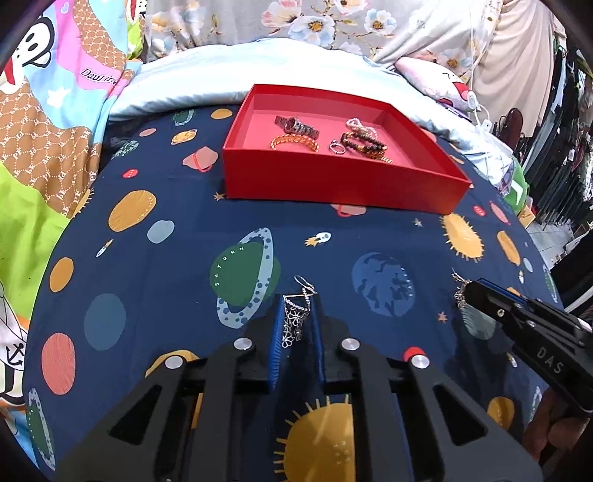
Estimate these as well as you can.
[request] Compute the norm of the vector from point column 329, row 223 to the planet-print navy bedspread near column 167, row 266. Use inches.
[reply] 5.1 in
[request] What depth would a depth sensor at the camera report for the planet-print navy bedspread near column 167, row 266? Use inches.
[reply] 5.6 in
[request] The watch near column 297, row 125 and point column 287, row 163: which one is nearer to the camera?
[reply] point column 287, row 163
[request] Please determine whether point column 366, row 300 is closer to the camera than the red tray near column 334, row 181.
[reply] yep
